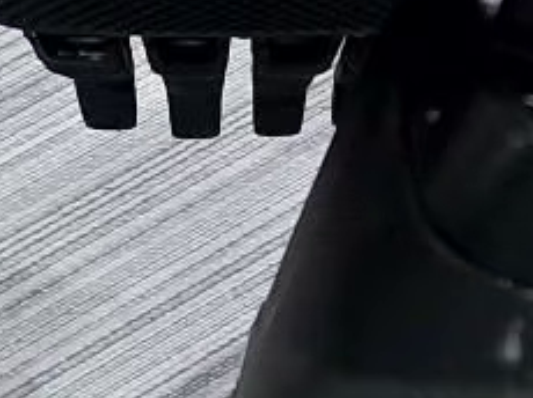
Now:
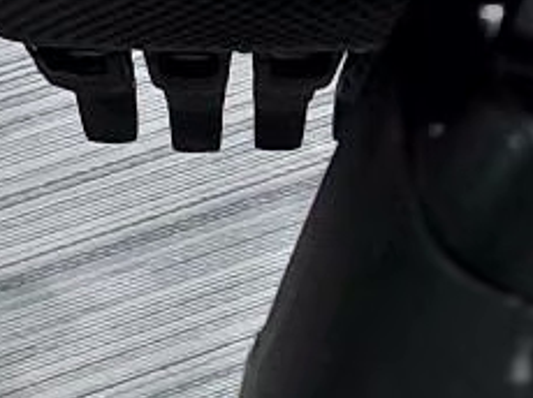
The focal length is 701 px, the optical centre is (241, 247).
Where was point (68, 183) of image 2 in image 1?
[92, 350]
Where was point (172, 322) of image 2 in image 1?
out of view
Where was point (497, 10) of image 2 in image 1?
on the gripper
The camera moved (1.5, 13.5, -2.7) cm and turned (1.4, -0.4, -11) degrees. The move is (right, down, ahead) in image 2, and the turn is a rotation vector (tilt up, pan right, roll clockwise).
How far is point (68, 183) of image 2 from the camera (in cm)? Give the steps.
In image 1: (92, 350)
Lens distortion: small
Corrected for the turn = (92, 350) rotated by (-1.4, 0.4, 11) degrees = (78, 337)
Disparity in y = 337 - 183 = 154 px
Pixels from centre = 337 - 247 = 90 px
Depth = (focal length * move down - pixels from centre * move ahead) / disparity = (701 * 13.5 - 90 * (-2.7)) / 154 = (9463.5 - (-243)) / 154 = 9706.5 / 154 = 63.0 cm
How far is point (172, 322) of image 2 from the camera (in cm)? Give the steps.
In image 1: out of view, so can't triangulate
Depth by eye ~ 61.7 cm
